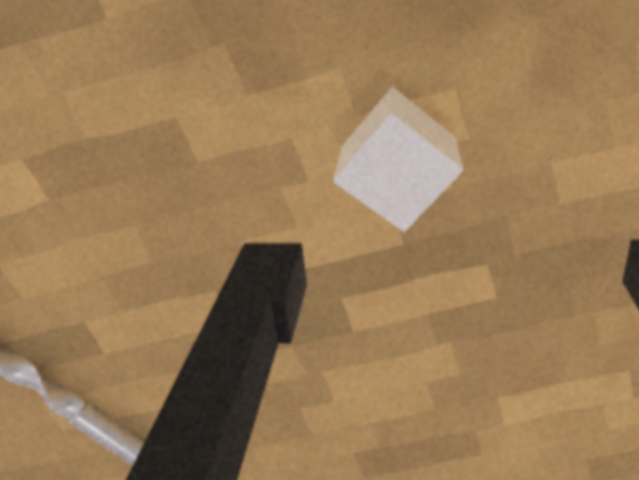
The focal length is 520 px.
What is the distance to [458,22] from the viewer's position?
144 millimetres

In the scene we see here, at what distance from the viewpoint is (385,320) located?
0.21 metres

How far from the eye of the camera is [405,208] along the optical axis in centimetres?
15.0

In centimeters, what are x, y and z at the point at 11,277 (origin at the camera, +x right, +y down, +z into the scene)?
(-11.3, 1.1, 21.9)

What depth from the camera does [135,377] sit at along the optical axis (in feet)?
0.79

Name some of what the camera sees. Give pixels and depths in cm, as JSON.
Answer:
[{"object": "cube", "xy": [398, 160], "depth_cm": 14.2}]

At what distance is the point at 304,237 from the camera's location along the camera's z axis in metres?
0.19

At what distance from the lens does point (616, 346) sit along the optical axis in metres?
0.20

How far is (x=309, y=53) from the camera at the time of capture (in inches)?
6.14

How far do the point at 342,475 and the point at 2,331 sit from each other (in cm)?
15.6

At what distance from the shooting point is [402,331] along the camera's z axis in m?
0.21

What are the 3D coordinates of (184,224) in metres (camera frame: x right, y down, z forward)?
(-0.047, -0.007, 0.196)
